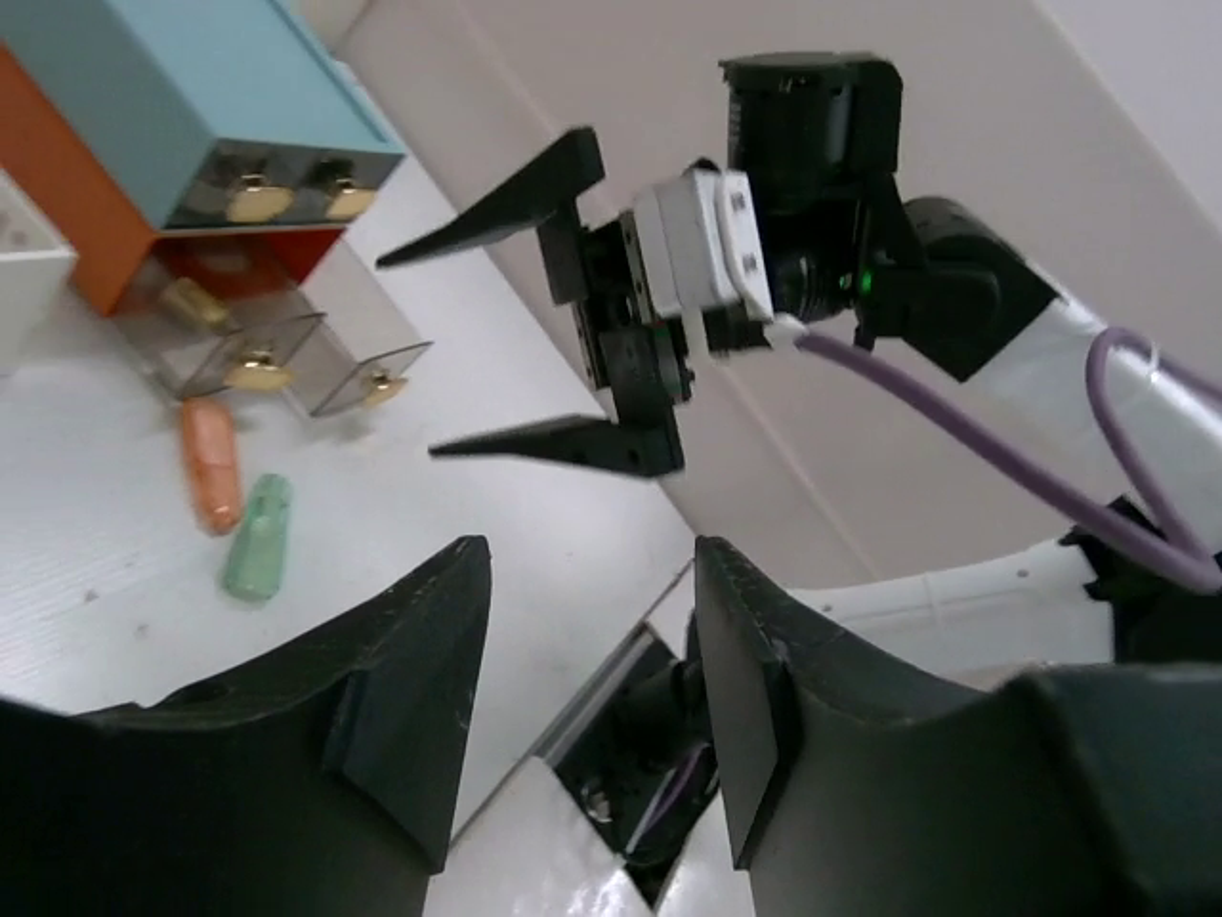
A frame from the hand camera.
Operator: Suppose two copies of the gold knob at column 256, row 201 slid sideways at the same speed in opposite directions. Which way, left or right, is the one that exits the photo last going?
Robot: Right.
Operator: Reading the photo left to right like a line of English text, do you come to the gold knob after or before the photo's centre?
Robot: Before.
